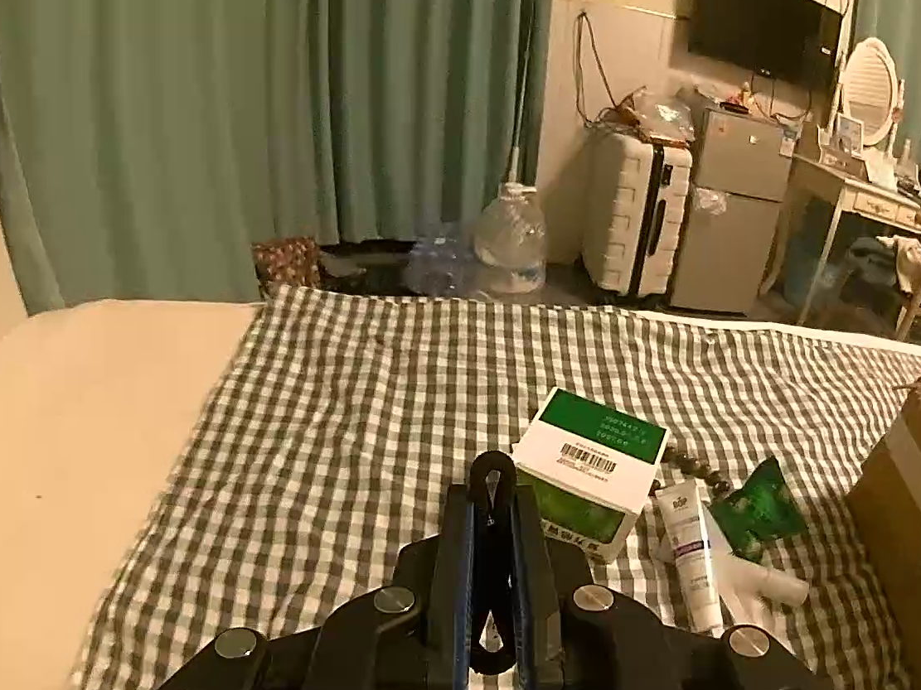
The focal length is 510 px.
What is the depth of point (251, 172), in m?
1.42
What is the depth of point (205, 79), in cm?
93.7
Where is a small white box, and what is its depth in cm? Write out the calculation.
Position in the image: (590, 460)
Opposite edges: (518, 442), (648, 501)
Size in the image = √((648 - 518)² + (501 - 442)²) = 143 px
Real size ≈ 9.1 cm
Depth = focal length × real size / size in the image = 510 × 9.1 / 143 = 32.5 cm
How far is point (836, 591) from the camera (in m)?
0.31
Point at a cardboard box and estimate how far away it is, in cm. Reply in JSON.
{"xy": [913, 501], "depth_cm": 28.6}
